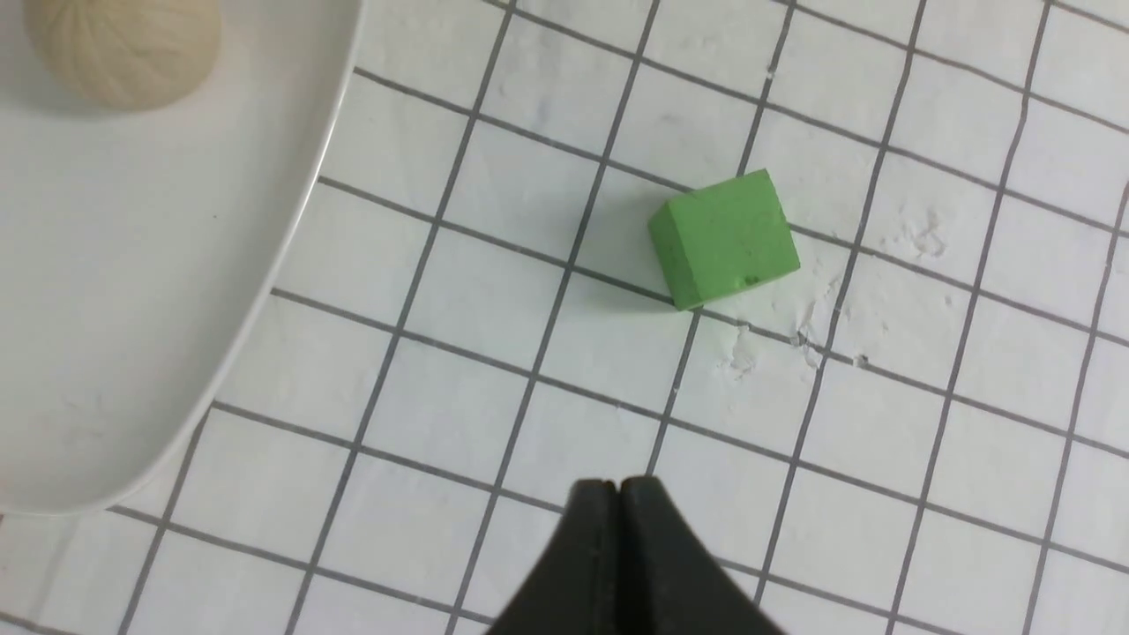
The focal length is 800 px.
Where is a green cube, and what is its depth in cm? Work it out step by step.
Location: (722, 239)
Edges: (658, 262), (785, 217)
Size in pixels = √((785 − 658)² + (262 − 217)²) = 135 px
True size ≈ 4.6 cm
Depth = focal length × true size / size in pixels = 800 × 4.6 / 135 = 27.3 cm
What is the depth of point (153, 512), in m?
0.260
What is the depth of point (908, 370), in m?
0.294
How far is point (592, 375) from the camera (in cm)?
28.1
